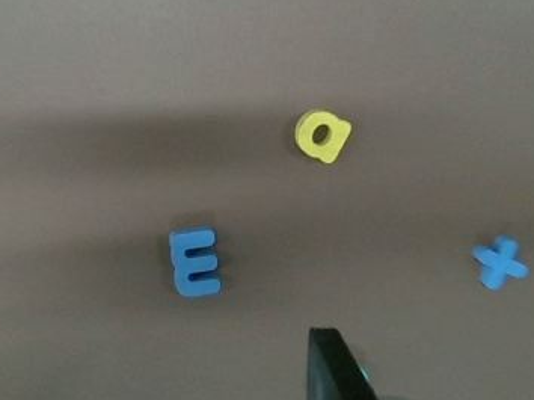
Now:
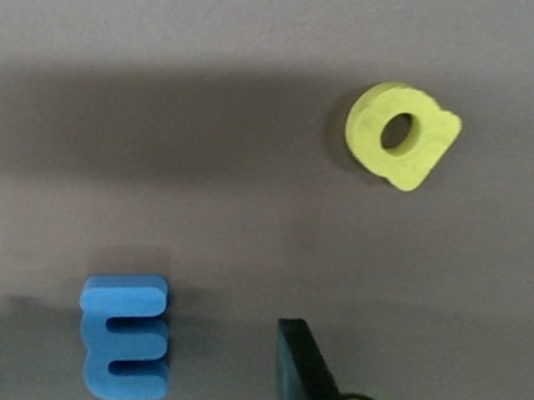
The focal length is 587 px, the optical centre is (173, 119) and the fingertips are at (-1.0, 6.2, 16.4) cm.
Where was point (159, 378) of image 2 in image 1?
[215, 280]
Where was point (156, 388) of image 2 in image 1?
[214, 286]
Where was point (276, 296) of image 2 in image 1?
[271, 226]
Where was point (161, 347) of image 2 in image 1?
[215, 262]
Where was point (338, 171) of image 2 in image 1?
[293, 157]
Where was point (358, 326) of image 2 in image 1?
[316, 237]
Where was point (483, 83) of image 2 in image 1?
[362, 104]
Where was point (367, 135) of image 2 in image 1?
[305, 137]
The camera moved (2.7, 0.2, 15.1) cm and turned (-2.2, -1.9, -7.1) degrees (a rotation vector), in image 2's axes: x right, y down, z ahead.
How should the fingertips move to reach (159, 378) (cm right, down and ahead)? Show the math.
Same point in image 1: (215, 280)
Lens distortion: small
Corrected for the turn = (215, 280) rotated by (2.2, 1.9, 7.1) degrees = (215, 262)
Shift in y = 262 - 378 = -116 px
Pixels from centre = 262 - 119 = 143 px
Depth = (focal length × move down - pixels from centre × move ahead) / shift = (587 × 0.2 - 143 × 15.1) / (-116) = (117.4 - 2159.3) / (-116) = -2041.9 / (-116) = 17.6 cm
Right of the camera = (x - centre x) × depth / focal length = (159 - 173) × 17.6 / 587 = -0.4 cm
Down from the camera = (y - centre y) × depth / focal length = (378 - 119) × 17.6 / 587 = 7.8 cm
From the fingertips = (right, down, depth) - fingertips = (-0.4, 7.8, 17.6) - (-1.0, 6.2, 16.4) = (0.6, 1.6, 1.2) cm
Is that point where the fingertips would close? maybe
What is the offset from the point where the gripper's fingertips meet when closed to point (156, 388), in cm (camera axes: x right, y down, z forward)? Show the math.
Same point in image 1: (214, 286)
Lens distortion: small
Corrected for the turn = (214, 286) rotated by (2.2, 1.9, 7.1) degrees = (214, 267)
Shift in y = 267 - 388 = -121 px
Pixels from centre = 267 - 119 = 148 px
Depth = (focal length × move down - pixels from centre × move ahead) / shift = (587 × 0.2 - 148 × 15.1) / (-121) = (117.4 - 2234.8) / (-121) = -2117.4 / (-121) = 17.5 cm
Right of the camera = (x - centre x) × depth / focal length = (156 - 173) × 17.5 / 587 = -0.5 cm
Down from the camera = (y - centre y) × depth / focal length = (388 - 119) × 17.5 / 587 = 8.0 cm
From the fingertips = (right, down, depth) - fingertips = (-0.5, 8.0, 17.5) - (-1.0, 6.2, 16.4) = (0.5, 1.8, 1.1) cm
Is that point where the fingertips would close? no
